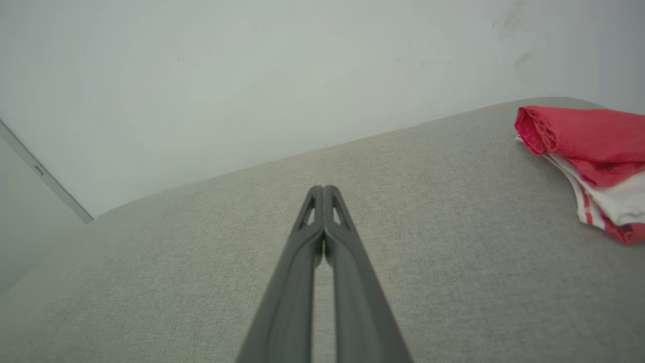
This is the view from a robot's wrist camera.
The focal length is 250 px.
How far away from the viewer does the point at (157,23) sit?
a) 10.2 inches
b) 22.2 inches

b)

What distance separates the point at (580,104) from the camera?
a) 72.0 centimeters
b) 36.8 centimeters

b)

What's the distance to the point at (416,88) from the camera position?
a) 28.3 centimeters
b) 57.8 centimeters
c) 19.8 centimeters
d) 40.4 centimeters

b)

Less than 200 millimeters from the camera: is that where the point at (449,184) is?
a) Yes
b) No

b)

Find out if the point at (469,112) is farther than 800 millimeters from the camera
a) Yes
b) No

b)

